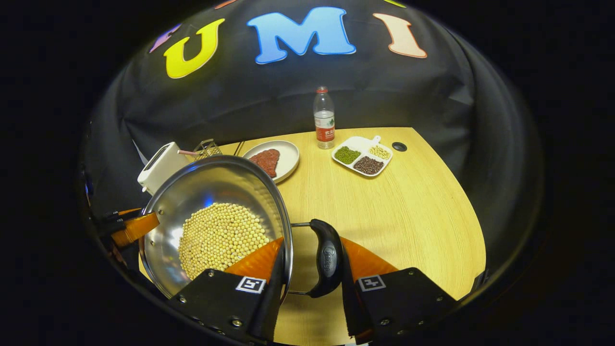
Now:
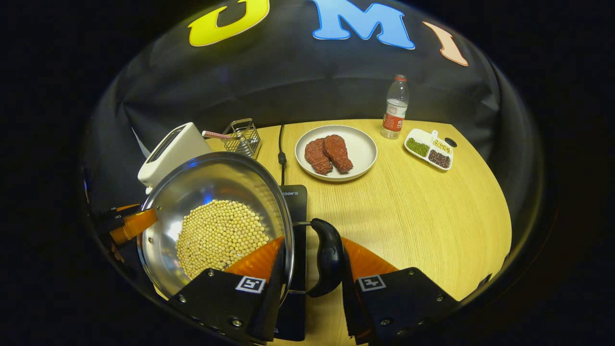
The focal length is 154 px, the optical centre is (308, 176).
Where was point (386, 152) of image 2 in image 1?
[313, 161]
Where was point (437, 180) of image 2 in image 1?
[358, 187]
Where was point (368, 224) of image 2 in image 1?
hidden
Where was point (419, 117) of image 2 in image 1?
[367, 123]
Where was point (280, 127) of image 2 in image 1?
[239, 143]
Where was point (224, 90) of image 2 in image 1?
[197, 115]
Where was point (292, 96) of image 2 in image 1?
[245, 117]
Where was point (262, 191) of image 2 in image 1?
moved
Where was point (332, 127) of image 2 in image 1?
[273, 142]
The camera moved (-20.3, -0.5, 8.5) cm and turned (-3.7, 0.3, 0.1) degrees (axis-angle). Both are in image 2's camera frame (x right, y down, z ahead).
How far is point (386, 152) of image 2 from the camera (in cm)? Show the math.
Same point in image 1: (313, 161)
Lens distortion: too large to triangulate
Depth ≈ 38.2 cm
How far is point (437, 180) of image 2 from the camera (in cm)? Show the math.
Same point in image 1: (358, 187)
Lens distortion: too large to triangulate
Depth ≈ 29.0 cm
